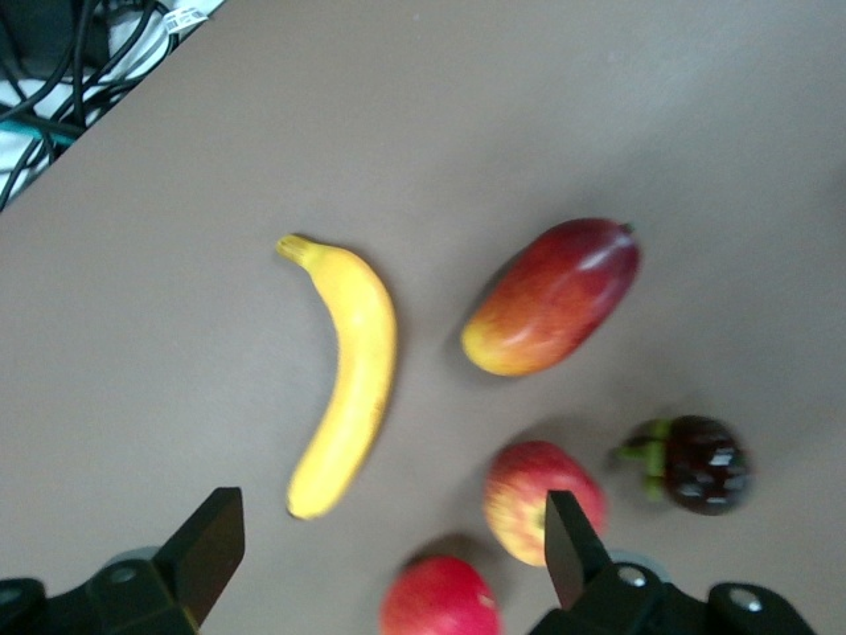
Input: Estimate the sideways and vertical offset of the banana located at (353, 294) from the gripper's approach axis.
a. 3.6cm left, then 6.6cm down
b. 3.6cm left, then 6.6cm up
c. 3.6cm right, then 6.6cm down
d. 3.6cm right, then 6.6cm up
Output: b
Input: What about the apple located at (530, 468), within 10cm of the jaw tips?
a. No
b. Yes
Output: a
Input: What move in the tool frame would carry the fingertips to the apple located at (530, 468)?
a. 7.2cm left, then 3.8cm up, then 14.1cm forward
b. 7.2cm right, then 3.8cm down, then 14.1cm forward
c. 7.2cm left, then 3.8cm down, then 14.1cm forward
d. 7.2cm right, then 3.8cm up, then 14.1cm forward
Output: b
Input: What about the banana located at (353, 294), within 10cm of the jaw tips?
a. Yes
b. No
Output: b
